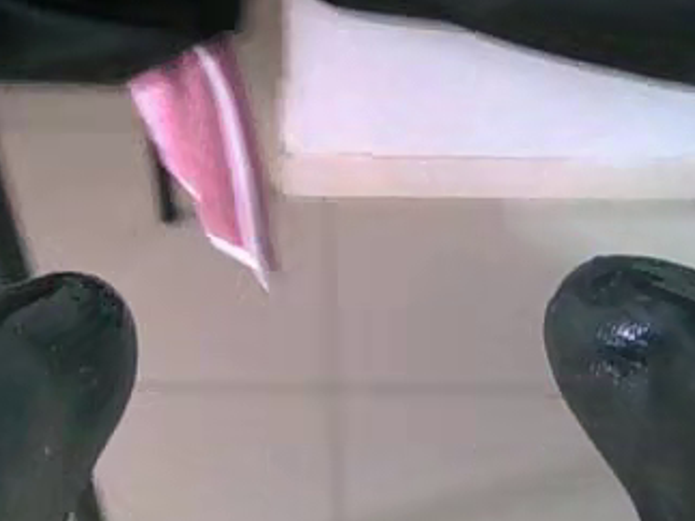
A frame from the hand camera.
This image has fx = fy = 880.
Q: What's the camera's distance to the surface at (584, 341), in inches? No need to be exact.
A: 4 in
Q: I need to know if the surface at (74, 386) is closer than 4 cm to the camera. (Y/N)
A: N
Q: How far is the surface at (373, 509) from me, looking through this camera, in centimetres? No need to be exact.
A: 95 cm
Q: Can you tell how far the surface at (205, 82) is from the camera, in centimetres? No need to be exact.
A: 49 cm
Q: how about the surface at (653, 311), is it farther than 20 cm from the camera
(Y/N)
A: N
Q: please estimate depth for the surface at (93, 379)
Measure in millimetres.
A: 91 mm
